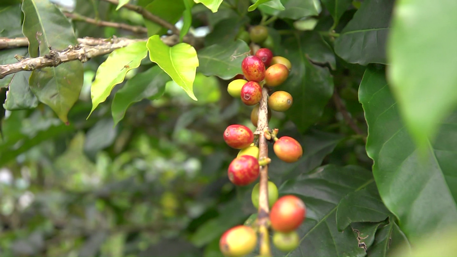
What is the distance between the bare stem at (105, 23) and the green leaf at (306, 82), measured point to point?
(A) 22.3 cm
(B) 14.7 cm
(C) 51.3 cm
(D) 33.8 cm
(B) 14.7 cm
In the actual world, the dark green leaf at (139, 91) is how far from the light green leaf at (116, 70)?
3.2 cm
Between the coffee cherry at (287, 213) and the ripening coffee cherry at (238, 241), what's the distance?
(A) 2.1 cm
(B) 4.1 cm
(A) 2.1 cm
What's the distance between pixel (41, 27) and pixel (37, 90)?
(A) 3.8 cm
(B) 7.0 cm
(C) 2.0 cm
(A) 3.8 cm
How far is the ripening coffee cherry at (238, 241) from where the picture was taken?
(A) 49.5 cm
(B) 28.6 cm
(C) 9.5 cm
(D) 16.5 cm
(D) 16.5 cm
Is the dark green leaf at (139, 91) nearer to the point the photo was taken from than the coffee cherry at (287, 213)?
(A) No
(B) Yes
(A) No
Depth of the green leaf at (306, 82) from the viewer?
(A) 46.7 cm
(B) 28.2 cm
(B) 28.2 cm
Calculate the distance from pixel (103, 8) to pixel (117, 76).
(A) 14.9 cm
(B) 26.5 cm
(A) 14.9 cm
